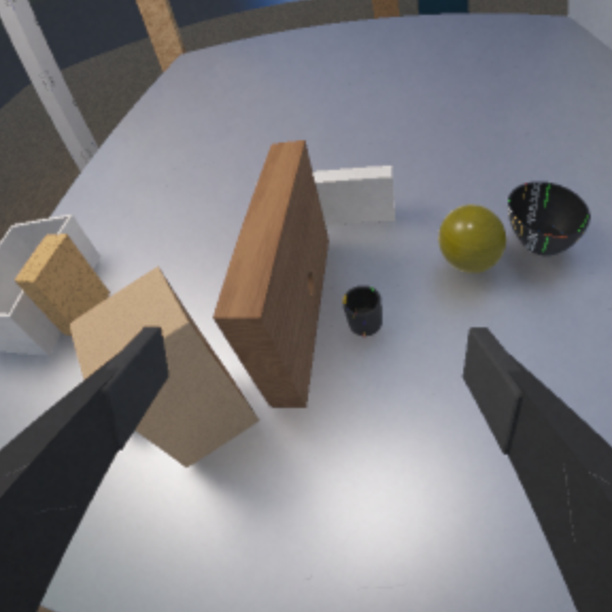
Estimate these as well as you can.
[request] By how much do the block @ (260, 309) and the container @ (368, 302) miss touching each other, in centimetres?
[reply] roughly 2.9 cm
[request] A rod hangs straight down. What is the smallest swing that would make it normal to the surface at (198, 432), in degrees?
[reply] roughly 90°
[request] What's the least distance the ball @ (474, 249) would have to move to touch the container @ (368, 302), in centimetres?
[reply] roughly 7.6 cm
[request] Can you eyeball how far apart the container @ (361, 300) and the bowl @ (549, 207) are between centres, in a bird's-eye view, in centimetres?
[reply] roughly 21.5 cm
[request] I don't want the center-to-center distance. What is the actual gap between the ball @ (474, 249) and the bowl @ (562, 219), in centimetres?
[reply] roughly 1.3 cm
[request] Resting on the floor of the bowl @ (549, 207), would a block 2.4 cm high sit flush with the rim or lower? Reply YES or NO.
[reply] YES
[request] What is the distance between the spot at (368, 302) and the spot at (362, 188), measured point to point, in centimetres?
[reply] roughly 13.1 cm
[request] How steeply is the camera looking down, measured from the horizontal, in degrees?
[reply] roughly 50°
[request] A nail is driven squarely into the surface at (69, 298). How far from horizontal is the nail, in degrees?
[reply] roughly 0°
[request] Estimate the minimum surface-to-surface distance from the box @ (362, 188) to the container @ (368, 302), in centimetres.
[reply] roughly 12.2 cm
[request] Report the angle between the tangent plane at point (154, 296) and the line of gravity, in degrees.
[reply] roughly 90°
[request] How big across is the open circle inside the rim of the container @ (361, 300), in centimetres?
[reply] roughly 2.9 cm
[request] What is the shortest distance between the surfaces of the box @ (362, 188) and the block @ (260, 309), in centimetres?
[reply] roughly 2.5 cm
